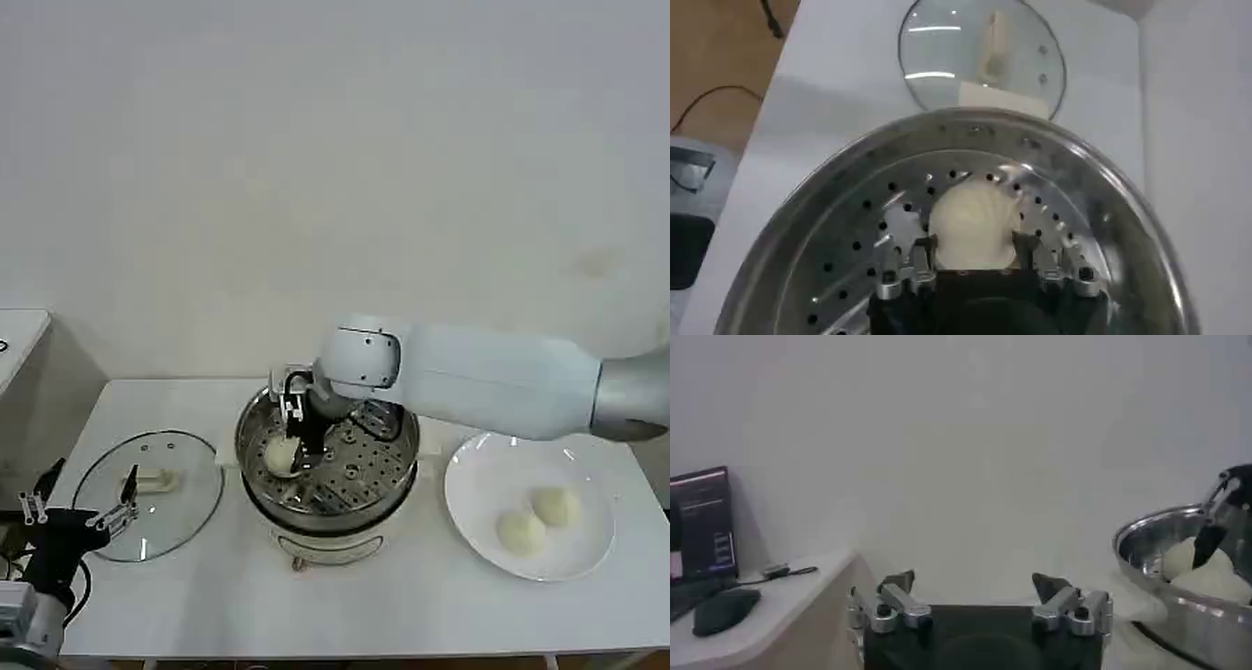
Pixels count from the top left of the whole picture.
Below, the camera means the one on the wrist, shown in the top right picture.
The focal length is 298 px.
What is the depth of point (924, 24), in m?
0.484
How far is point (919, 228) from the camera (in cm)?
24.6
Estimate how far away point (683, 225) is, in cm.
69.2
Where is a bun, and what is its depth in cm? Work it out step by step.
Location: (972, 225)
Opposite edges: (929, 224), (1020, 221)
Span in pixels = √((1020 - 929)² + (224 - 221)²) = 91 px
True span ≈ 6.6 cm
Depth = focal length · true span / span in pixels = 298 · 6.6 / 91 = 21.6 cm
